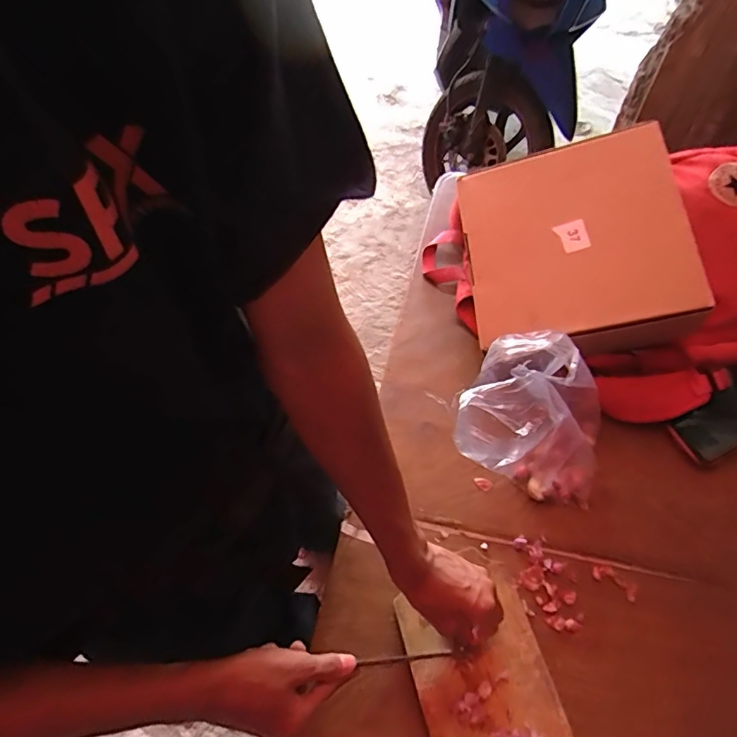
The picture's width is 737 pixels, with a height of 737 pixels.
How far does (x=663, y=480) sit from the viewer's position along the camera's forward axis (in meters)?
0.596

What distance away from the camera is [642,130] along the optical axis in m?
0.591

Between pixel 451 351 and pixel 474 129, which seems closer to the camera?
pixel 451 351

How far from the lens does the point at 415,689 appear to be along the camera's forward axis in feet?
1.702

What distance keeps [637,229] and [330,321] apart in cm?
44.6

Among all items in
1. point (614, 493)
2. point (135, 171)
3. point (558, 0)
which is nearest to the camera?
point (135, 171)

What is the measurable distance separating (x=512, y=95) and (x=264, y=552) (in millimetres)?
1497

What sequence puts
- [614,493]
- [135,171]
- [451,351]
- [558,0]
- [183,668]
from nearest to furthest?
1. [135,171]
2. [183,668]
3. [614,493]
4. [451,351]
5. [558,0]

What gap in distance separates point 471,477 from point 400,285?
3.926 feet

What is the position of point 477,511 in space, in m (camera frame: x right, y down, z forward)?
(0.135, 0.177, 0.604)

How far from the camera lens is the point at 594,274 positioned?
1.908ft

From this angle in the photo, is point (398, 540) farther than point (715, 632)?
No

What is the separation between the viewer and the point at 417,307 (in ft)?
2.490

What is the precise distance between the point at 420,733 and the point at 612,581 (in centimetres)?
26.5

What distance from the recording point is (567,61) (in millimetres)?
1345

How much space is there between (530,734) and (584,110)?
223.1cm

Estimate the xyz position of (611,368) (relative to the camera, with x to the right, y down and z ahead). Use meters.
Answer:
(0.325, 0.001, 0.641)

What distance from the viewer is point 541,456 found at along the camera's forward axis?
0.603 metres

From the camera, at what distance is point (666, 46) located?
132.5cm

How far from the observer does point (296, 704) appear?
41.9cm

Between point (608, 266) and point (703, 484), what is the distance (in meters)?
0.300

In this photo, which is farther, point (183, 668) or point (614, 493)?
point (614, 493)

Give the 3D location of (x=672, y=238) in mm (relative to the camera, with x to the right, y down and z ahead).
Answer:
(353, -151, 552)
